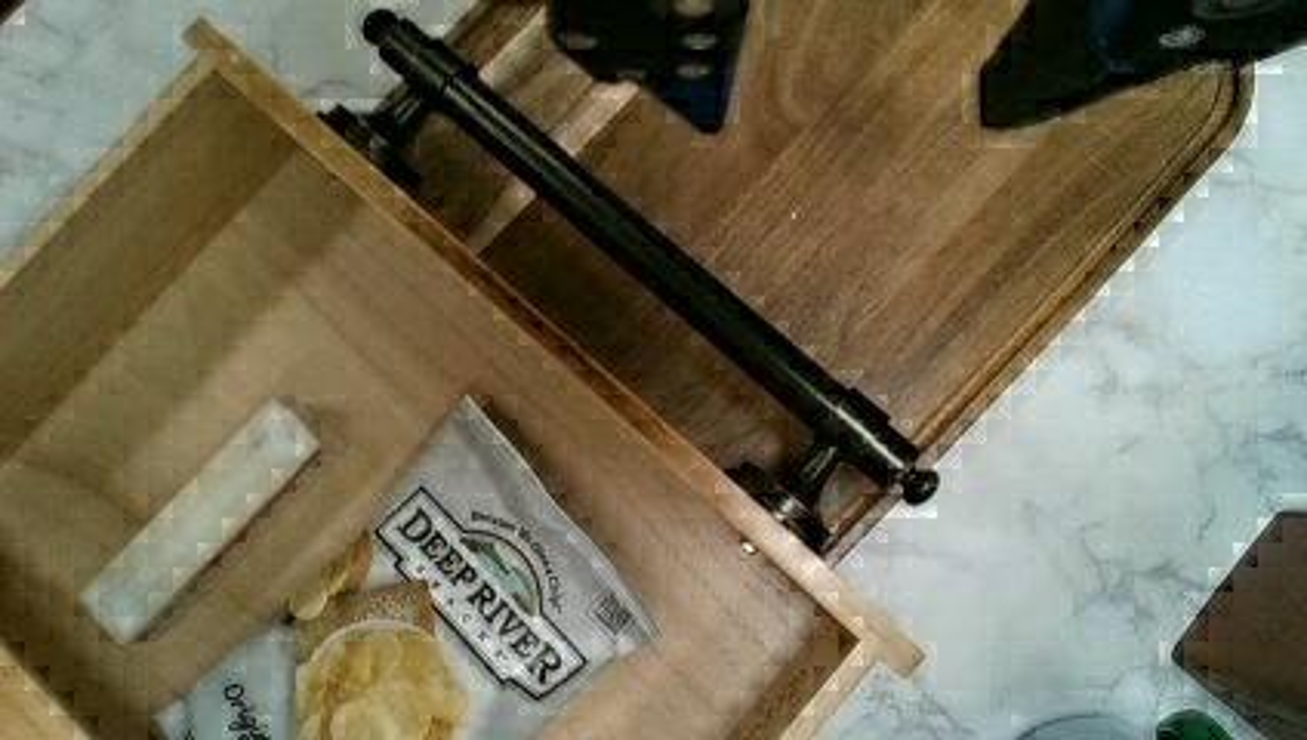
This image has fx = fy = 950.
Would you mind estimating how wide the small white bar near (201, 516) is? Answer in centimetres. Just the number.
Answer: 3.0
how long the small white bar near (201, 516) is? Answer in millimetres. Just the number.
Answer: 116
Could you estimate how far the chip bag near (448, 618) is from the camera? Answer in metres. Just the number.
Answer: 0.388
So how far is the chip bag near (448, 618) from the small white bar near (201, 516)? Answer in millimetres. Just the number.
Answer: 115
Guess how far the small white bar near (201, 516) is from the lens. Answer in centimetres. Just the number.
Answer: 40.3
